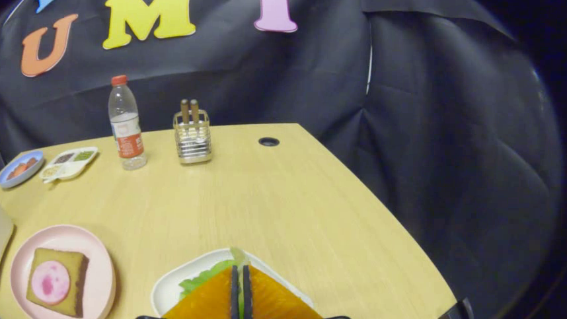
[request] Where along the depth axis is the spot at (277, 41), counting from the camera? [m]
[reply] 0.694 m
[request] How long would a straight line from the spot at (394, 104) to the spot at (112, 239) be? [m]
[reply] 0.916 m
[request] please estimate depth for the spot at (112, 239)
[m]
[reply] 0.206 m
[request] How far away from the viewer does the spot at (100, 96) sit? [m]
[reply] 0.522 m
